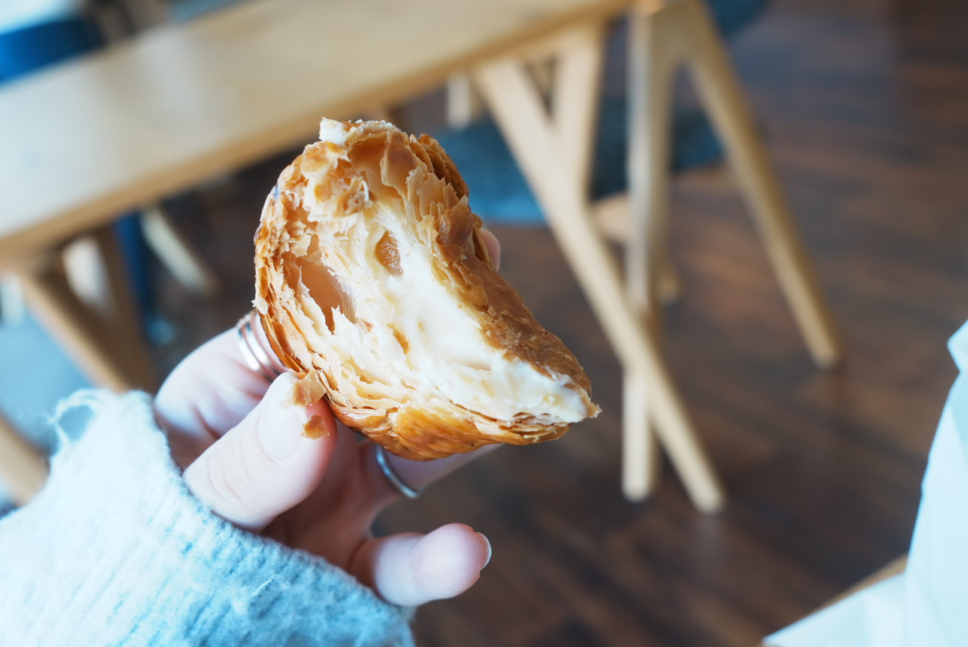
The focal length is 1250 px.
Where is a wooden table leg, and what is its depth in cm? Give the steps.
Pixel: (589, 248)
Opposite edges: (508, 58), (710, 507)
Size in the image = sqrt((710 - 508)^2 + (507 - 58)^2) = 492 px
Real size: about 62.0 cm
Depth = focal length * real size / size in the image = 1250 * 62.0 / 492 = 157.5 cm
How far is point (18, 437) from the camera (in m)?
1.294
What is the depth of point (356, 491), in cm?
93.3
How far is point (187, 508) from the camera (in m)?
0.723
